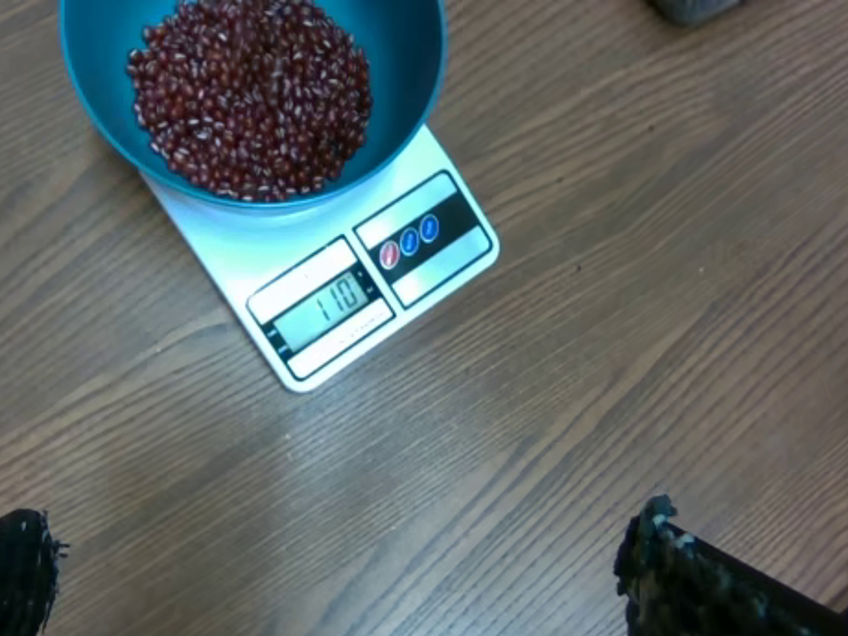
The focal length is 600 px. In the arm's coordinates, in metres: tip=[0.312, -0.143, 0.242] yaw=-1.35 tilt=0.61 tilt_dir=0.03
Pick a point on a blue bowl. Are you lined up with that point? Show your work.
Blue bowl: at (93, 45)
Going straight down, the gripper lands at: (286, 452)
Offset right in the picture ~ -0.095 m
Offset up in the picture ~ 0.184 m
Picture right, in the arm's axes = (cos(yaw), sin(yaw)) = (cos(-1.35), sin(-1.35)) = (0.219, -0.976)
Picture up, in the arm's axes = (-sin(yaw), cos(yaw)) = (0.976, 0.219)
Move = offset right * picture right + offset up * picture up = -0.095 * (0.219, -0.976) + 0.184 * (0.976, 0.219) = (0.159, 0.133) m
Target = tip + move = (0.312, -0.143) + (0.159, 0.133) = (0.471, -0.010) m
Distance to move = sqrt(0.159**2 + 0.133**2) = 0.207 m
Lined up (within 0.02 m)? 0.207 >= 0.02, so no
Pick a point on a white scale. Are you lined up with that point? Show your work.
White scale: at (330, 270)
Going straight down, the gripper lands at: (286, 452)
Offset right in the picture ~ 0.021 m
Offset up in the picture ~ 0.101 m
Picture right, in the arm's axes = (cos(yaw), sin(yaw)) = (cos(-1.35), sin(-1.35)) = (0.219, -0.976)
Picture up, in the arm's axes = (-sin(yaw), cos(yaw)) = (0.976, 0.219)
Move = offset right * picture right + offset up * picture up = 0.021 * (0.219, -0.976) + 0.101 * (0.976, 0.219) = (0.103, 0.002) m
Target = tip + move = (0.312, -0.143) + (0.103, 0.002) = (0.415, -0.141) m
Distance to move = sqrt(0.103**2 + 0.002**2) = 0.103 m
Lined up (within 0.02 m)? 0.103 >= 0.02, so no
